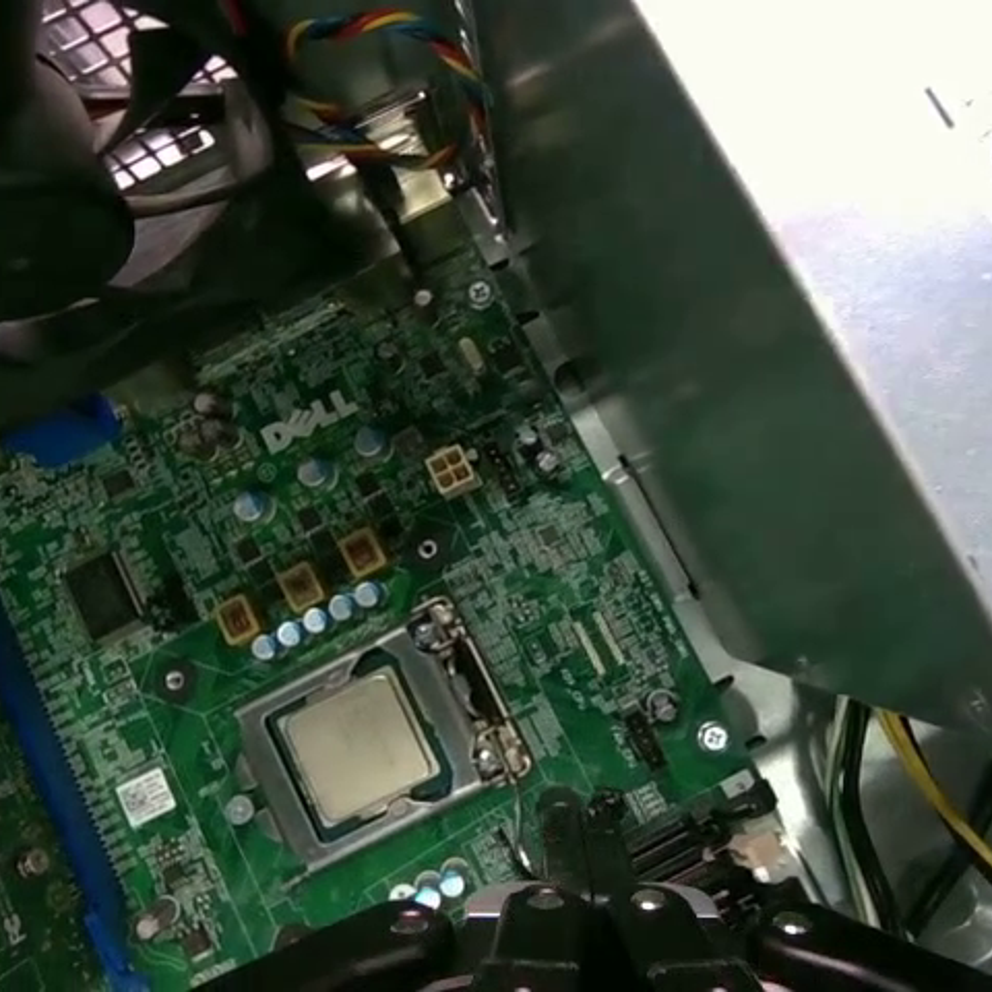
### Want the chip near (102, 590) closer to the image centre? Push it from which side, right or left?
Left

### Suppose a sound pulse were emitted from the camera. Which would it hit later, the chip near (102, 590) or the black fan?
The chip

